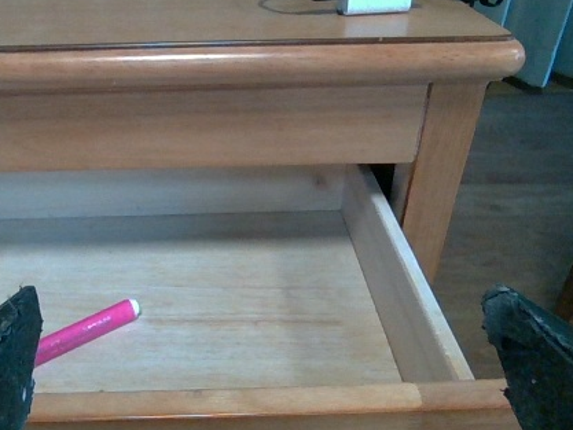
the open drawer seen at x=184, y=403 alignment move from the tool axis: 1.9 cm left / 12.7 cm down
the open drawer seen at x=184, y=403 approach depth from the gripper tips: 7.6 cm
